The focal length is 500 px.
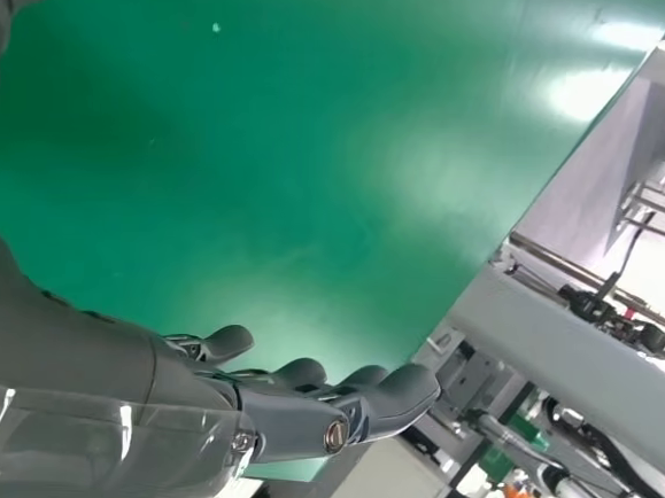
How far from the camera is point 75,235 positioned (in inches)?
10.10

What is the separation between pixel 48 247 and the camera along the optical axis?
0.249m

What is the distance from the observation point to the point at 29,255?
0.805 feet

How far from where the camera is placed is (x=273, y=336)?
1.445ft

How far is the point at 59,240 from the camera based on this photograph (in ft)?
0.826

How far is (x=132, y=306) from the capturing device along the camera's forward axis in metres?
0.309
